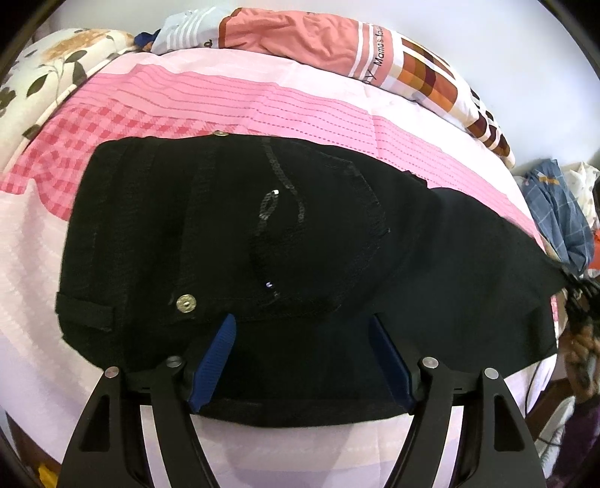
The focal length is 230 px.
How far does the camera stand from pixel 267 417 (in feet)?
0.369

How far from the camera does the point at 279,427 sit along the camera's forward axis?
11.3 centimetres

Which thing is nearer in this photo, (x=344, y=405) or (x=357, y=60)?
(x=344, y=405)

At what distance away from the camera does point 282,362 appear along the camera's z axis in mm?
124

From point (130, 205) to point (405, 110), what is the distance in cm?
48.5

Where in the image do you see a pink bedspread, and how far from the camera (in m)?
(263, 101), 0.253 m

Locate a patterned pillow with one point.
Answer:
[375, 53]

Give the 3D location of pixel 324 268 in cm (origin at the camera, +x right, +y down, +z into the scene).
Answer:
(1.5, 1.0, 14.3)

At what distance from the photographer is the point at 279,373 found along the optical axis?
12.2 centimetres

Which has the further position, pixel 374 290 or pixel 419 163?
pixel 419 163

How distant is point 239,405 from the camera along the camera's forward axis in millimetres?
111

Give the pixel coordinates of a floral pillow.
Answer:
[49,75]

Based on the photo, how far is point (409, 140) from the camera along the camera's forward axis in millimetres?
307

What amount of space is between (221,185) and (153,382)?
118 millimetres

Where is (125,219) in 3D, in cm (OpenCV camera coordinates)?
(-11.0, -2.1, 11.3)

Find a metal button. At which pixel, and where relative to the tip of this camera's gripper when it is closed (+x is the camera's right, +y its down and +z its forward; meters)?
[186, 302], offset (-0.064, -0.006, -0.013)

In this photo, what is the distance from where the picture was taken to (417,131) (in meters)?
0.334

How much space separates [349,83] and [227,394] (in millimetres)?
491

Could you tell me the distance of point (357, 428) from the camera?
0.124 m

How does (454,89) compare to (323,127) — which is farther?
(454,89)

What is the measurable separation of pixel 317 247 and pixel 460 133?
590 millimetres
